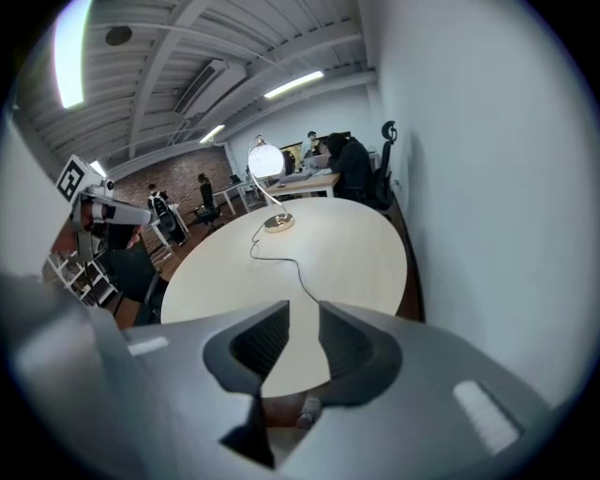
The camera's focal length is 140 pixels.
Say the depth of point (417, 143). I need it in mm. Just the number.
809
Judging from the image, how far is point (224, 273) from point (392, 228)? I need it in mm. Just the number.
625
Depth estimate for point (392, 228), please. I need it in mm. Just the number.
455
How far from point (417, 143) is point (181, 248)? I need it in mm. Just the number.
4378
